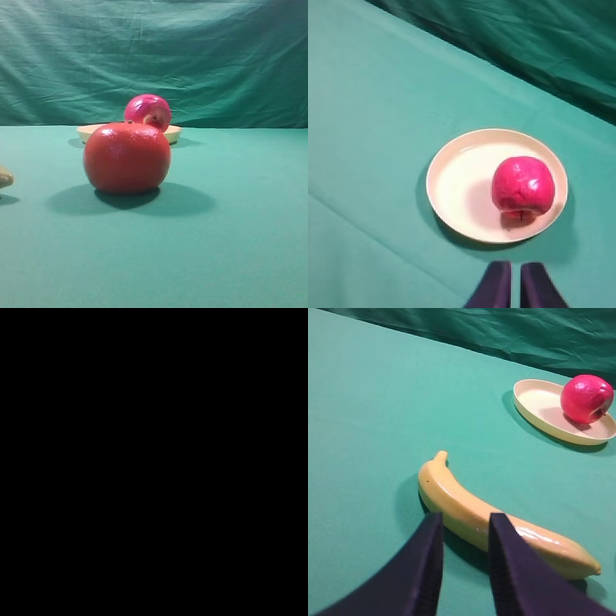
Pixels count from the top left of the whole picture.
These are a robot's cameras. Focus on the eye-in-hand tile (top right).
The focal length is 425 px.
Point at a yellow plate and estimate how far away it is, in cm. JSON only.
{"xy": [457, 175], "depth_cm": 56.6}
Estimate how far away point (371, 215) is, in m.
0.527
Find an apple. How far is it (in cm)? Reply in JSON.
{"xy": [522, 187], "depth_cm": 47.6}
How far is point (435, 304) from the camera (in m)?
0.469
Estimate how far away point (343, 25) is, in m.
0.740
